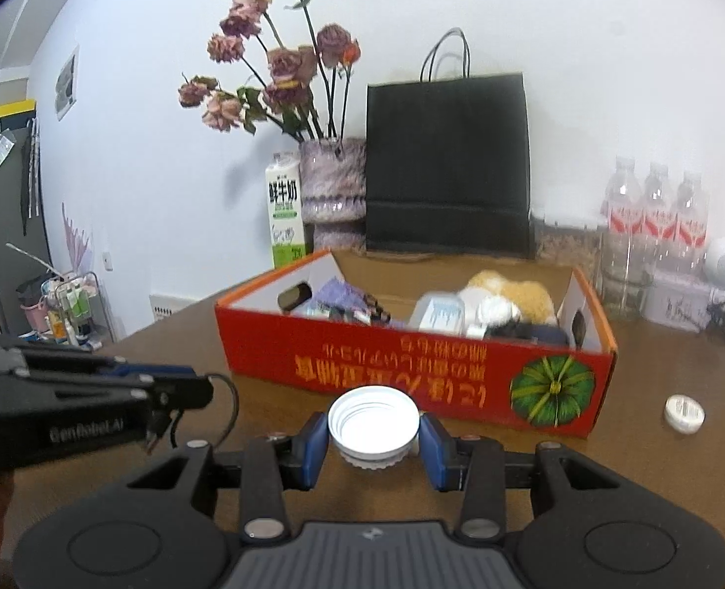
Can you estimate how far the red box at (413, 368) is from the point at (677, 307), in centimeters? roughly 41.6cm
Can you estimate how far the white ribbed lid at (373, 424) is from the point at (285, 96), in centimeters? roughly 52.9cm
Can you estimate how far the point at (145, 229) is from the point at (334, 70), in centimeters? roughly 97.1cm
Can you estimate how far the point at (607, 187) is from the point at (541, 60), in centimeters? roughly 24.1cm
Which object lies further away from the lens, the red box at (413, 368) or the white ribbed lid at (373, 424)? The red box, it's more distant.
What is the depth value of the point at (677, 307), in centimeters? 36.9cm or so.
